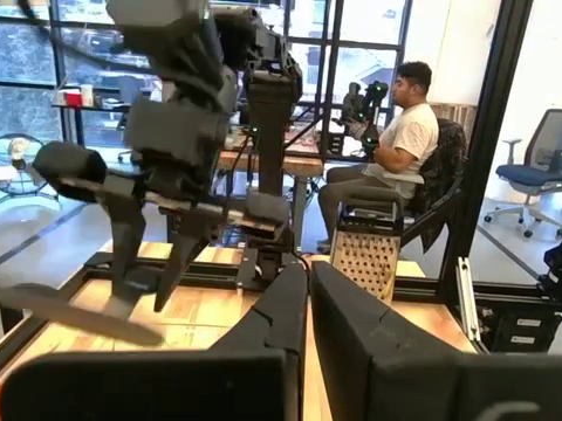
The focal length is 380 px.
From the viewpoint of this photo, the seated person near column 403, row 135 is 2.12 meters away.
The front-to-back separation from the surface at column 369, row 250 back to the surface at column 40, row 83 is 3.77 meters.
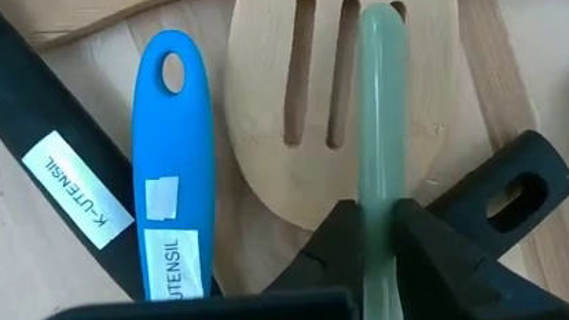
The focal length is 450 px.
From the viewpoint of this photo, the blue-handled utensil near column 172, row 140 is 0.10 meters away.
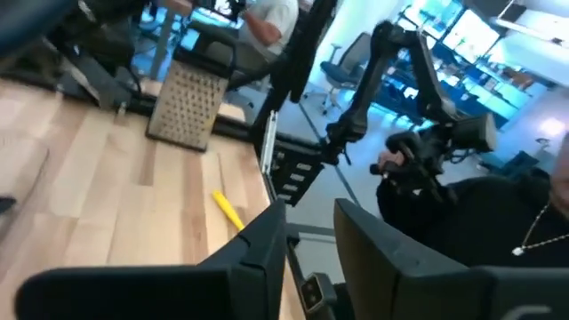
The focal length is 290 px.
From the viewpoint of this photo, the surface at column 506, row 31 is 4.66 meters away.
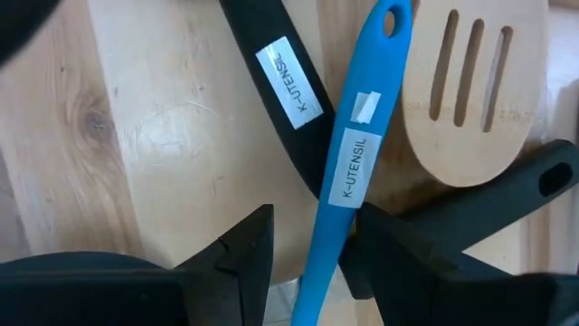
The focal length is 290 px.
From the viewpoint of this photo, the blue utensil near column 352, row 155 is 0.09 meters away.
